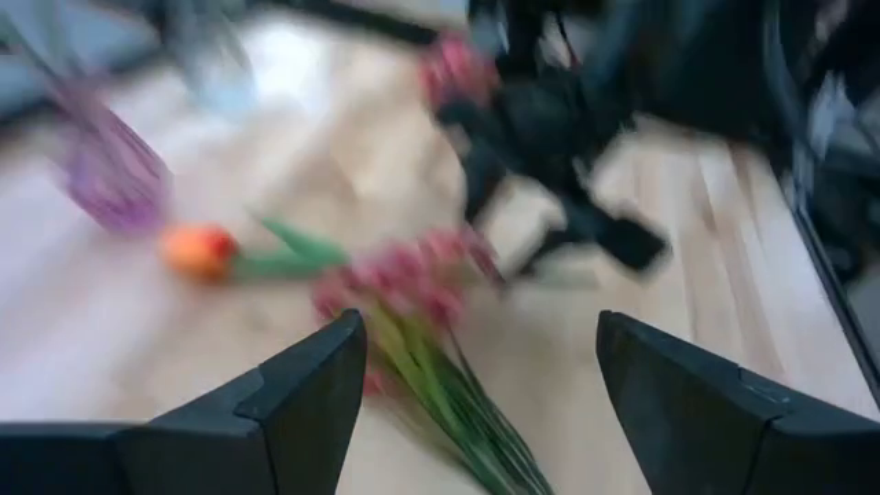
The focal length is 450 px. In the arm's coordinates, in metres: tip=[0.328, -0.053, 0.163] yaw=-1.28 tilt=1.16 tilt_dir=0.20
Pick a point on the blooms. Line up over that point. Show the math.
Blooms: at (414, 281)
Spot straight below the gripper: below the image
Gap right in the image ≈ -0.006 m
Gap up in the image ≈ 0.109 m
Image right, in the arm's axes = (cos(yaw), sin(yaw)) = (cos(-1.28), sin(-1.28)) = (0.287, -0.958)
Image up, in the arm's axes = (-sin(yaw), cos(yaw)) = (0.958, 0.287)
Move = gap right × image right + gap up × image up = -0.006 × (0.287, -0.958) + 0.109 × (0.958, 0.287) = (0.103, 0.037) m
Goal = tip + move = (0.328, -0.053) + (0.103, 0.037) = (0.431, -0.016) m
Length of the move = √(0.103² + 0.037²) = 0.109 m
Lined up before the move (within 0.02 m)? 0.109 ≥ 0.02, so no
